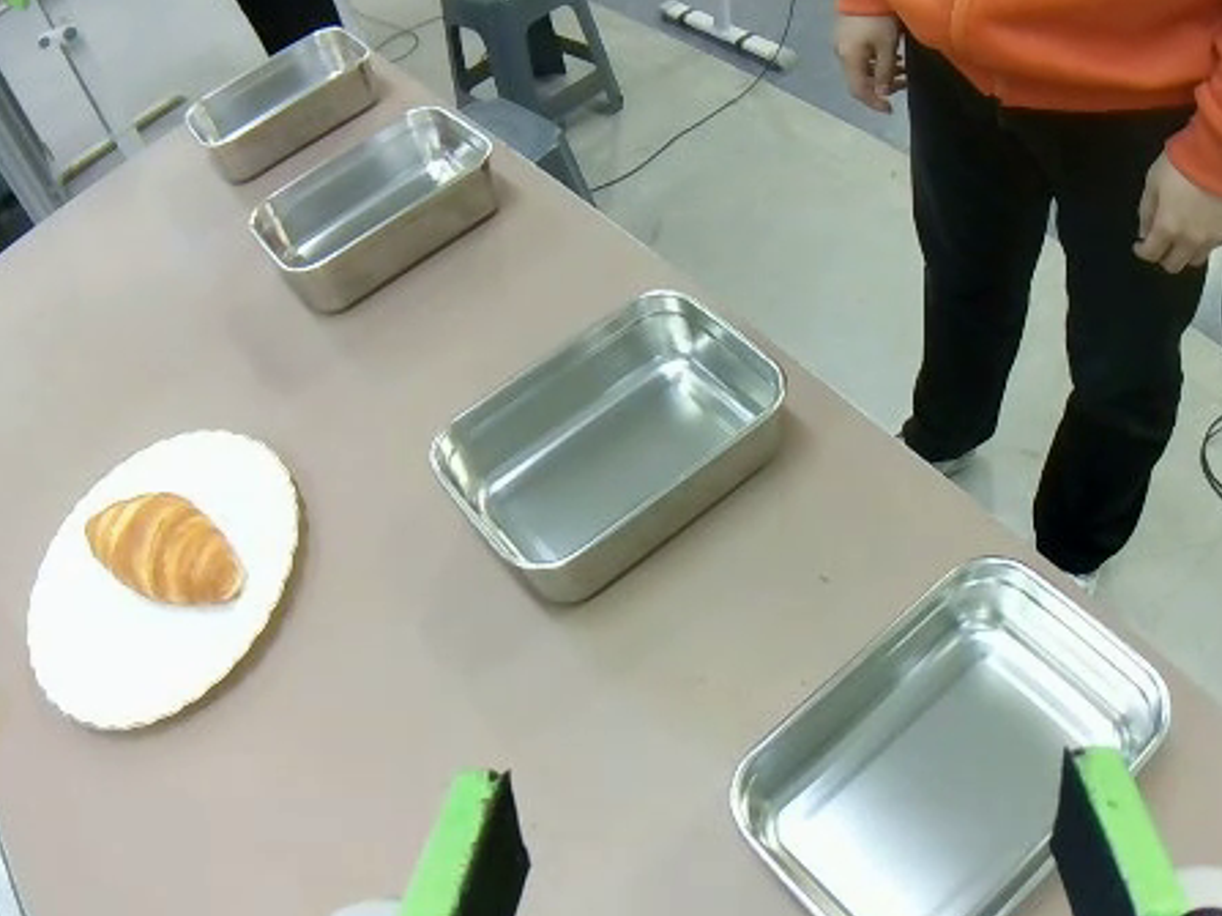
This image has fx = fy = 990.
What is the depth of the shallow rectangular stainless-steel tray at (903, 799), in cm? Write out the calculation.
Physical span ≈ 18.4 cm
Edges: (807, 905), (1093, 619)
Apparent span = √((1093 − 807)² + (905 − 619)²) = 404 px
Depth = focal length × physical span / apparent span = 990 × 18.4 / 404 = 45.1 cm
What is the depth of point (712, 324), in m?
0.57
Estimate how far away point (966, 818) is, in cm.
44.5
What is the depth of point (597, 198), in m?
2.09
